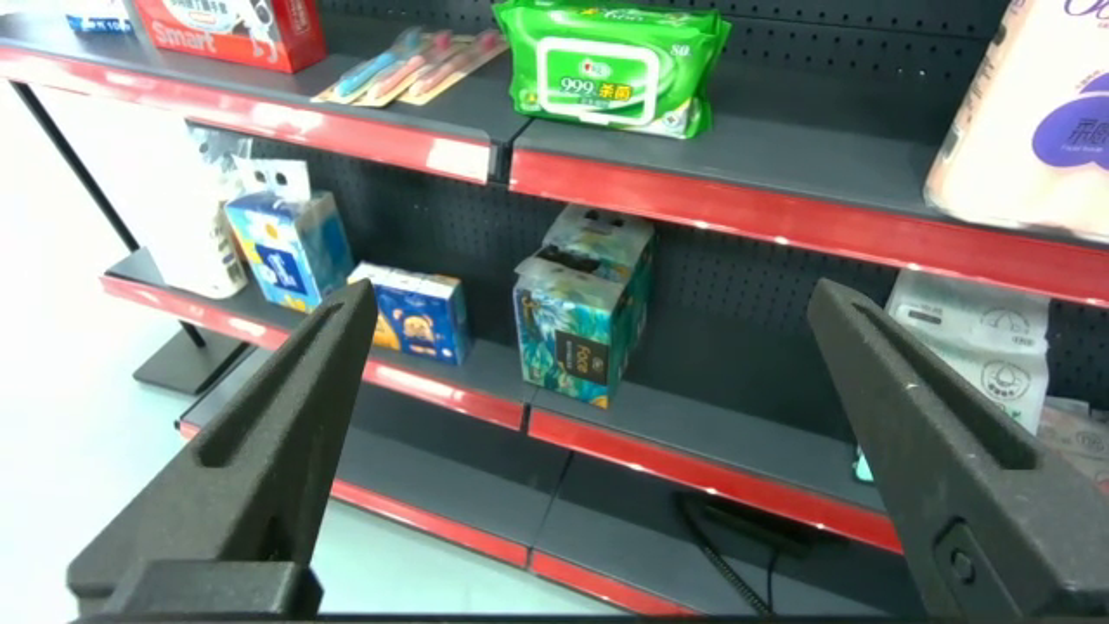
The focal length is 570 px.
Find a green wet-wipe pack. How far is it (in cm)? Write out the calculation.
Pixel: (614, 61)
Edges: (513, 60), (708, 75)
Size in the image = √((708 − 513)² + (75 − 60)²) = 196 px
Actual size ≈ 18.0 cm
Distance = focal length × actual size ÷ size in the image = 570 × 18.0 ÷ 196 = 52.3 cm
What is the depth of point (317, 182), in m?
0.981
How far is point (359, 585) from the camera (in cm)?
101.4
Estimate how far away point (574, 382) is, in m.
0.776
